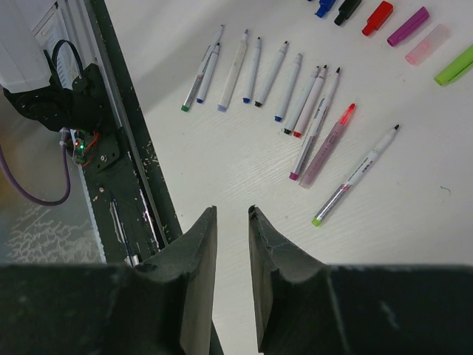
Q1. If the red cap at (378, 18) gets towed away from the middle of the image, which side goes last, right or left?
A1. Left.

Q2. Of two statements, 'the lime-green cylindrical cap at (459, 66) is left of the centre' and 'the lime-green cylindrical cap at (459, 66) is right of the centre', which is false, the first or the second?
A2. The first.

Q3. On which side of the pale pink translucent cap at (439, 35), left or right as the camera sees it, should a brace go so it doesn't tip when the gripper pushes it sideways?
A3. Right.

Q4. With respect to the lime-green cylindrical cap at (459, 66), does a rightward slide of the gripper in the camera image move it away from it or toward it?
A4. Toward it.

